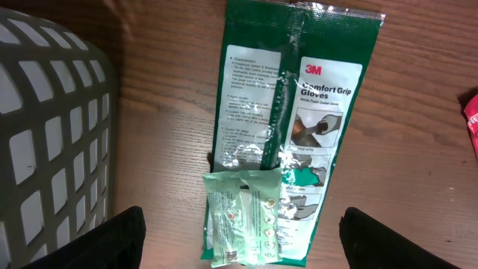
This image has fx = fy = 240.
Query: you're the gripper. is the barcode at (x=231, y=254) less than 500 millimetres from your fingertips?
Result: Yes.
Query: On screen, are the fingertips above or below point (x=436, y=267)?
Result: Above.
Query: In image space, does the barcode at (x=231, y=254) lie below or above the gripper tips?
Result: Below.
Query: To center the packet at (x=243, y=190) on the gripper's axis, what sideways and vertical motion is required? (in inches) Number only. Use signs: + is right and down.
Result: [0.1, 3.5]
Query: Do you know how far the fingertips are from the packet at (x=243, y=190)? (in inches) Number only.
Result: 6.2
